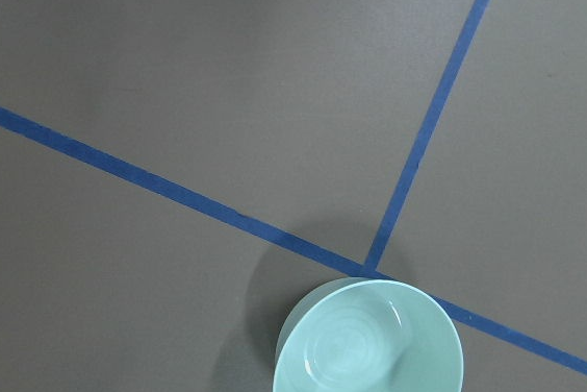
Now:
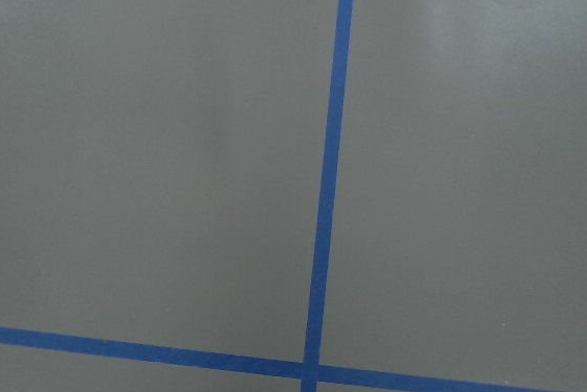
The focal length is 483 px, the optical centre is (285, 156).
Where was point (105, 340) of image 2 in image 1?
out of view
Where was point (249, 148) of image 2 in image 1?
out of view
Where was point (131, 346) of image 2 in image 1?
out of view
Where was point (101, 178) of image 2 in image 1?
out of view
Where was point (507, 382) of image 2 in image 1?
out of view
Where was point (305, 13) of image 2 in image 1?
out of view
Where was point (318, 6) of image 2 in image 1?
out of view
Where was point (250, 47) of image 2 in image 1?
out of view
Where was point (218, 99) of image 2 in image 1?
out of view
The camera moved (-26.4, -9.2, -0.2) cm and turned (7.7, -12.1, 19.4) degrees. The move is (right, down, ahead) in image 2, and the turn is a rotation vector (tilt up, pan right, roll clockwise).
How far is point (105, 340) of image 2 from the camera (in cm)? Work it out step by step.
Match in image 1: out of view, so can't triangulate
Depth ≈ 31.3 cm
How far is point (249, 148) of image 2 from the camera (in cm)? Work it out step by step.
Match in image 1: out of view, so can't triangulate
Depth ≈ 32.8 cm
